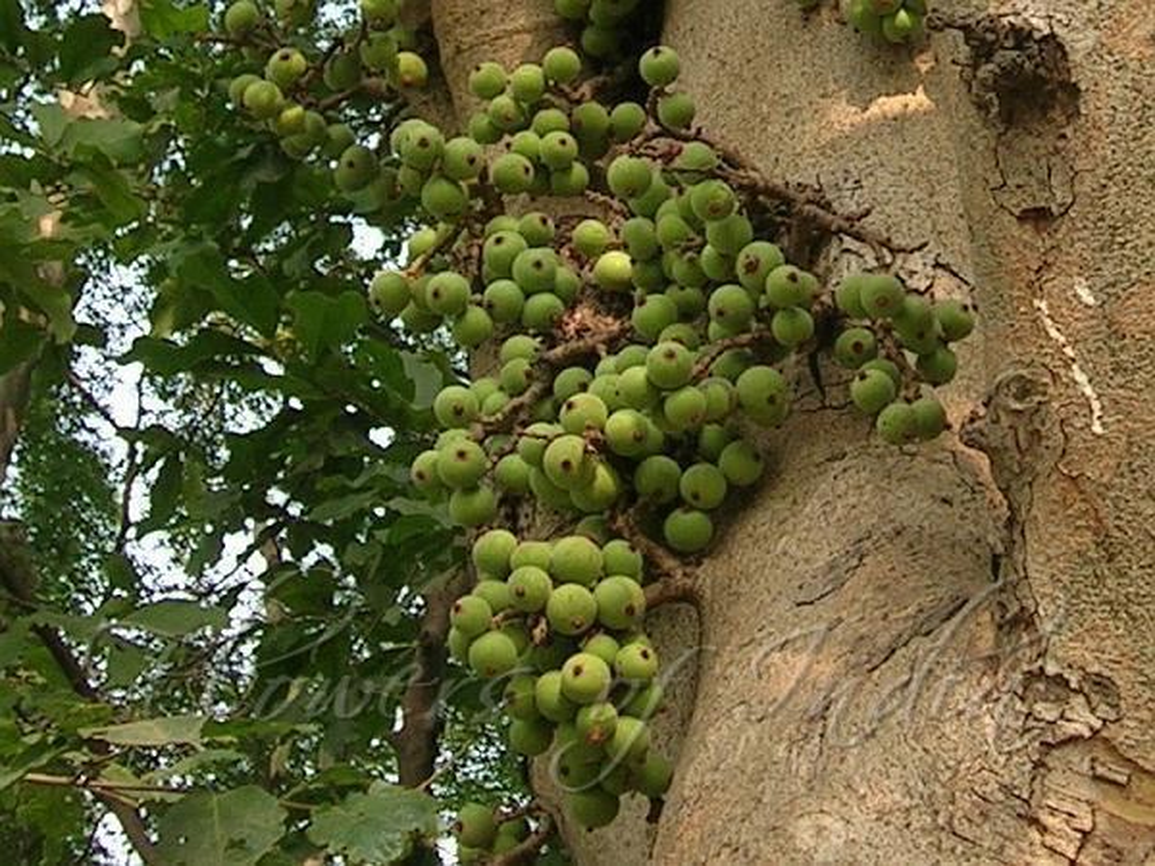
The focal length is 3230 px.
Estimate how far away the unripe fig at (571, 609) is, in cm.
193.3
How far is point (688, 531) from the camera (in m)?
2.010
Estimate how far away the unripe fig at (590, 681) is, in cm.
190.9
